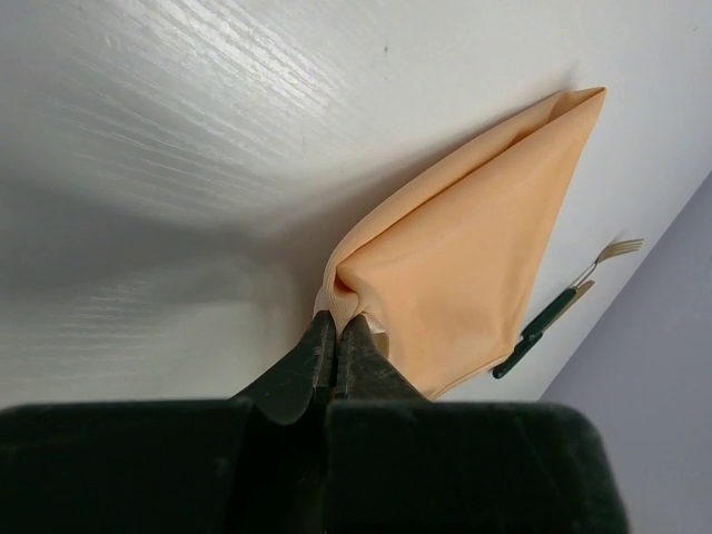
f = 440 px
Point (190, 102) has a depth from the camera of 11.5 cm.
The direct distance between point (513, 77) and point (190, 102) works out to 15.2 cm.
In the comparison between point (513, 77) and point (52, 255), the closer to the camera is point (52, 255).
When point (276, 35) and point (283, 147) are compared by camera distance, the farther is point (283, 147).
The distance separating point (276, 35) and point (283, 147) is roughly 3.3 cm.
